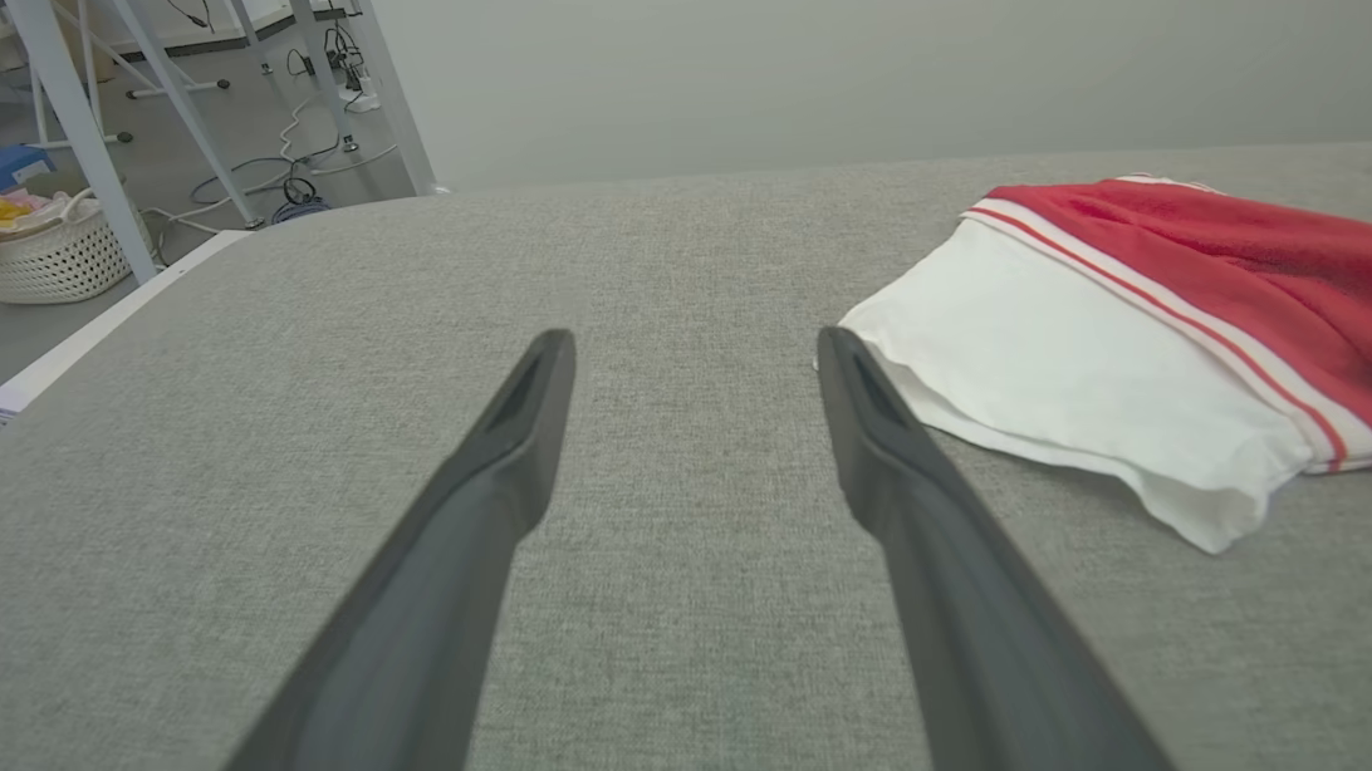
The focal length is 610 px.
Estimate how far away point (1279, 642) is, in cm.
13.3
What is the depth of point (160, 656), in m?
0.163
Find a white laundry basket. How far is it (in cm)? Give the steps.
Pixel: (42, 248)
Endpoints: (20, 217), (65, 303)
Apparent size = √((65 − 20)² + (303 − 217)²) = 97 px
Real size ≈ 15.6 cm
Depth = focal length × real size / apparent size = 610 × 15.6 / 97 = 98.1 cm
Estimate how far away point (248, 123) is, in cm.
169.4
